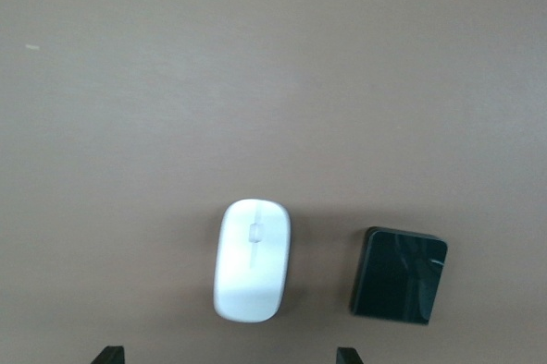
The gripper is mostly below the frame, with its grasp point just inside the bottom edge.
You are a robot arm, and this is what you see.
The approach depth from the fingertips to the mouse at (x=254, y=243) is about 5.9 inches.
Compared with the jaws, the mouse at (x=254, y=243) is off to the right.
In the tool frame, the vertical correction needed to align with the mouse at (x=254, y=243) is 1.2 inches up.
